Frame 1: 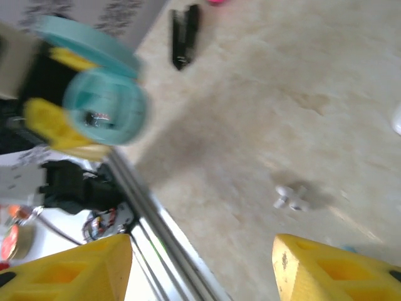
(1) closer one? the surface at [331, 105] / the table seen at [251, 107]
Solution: The surface at [331, 105]
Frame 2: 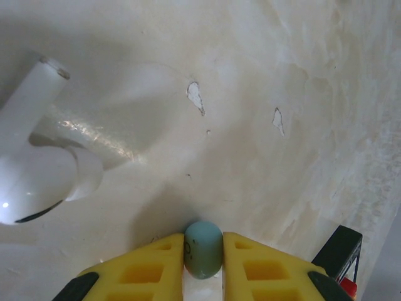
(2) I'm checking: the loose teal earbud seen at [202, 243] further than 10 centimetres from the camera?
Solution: Nope
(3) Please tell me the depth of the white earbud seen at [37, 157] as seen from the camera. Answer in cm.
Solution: Approx. 4.9 centimetres
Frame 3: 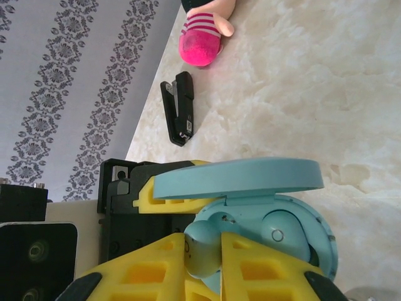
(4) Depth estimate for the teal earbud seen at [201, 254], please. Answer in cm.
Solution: Approx. 8.5 centimetres
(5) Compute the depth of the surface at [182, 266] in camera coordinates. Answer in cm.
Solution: Approx. 6.9 centimetres
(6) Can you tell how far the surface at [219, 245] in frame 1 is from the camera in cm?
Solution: Approx. 35.6 centimetres
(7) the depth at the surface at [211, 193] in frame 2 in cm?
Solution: Approx. 9.9 centimetres
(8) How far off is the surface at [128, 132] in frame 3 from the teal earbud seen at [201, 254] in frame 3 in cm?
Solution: Approx. 65.7 centimetres
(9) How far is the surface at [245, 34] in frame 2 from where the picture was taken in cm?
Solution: Approx. 9.0 centimetres
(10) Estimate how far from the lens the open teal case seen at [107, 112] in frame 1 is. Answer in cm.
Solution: Approx. 13.2 centimetres
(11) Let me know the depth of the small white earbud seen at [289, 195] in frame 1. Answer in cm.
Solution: Approx. 30.8 centimetres
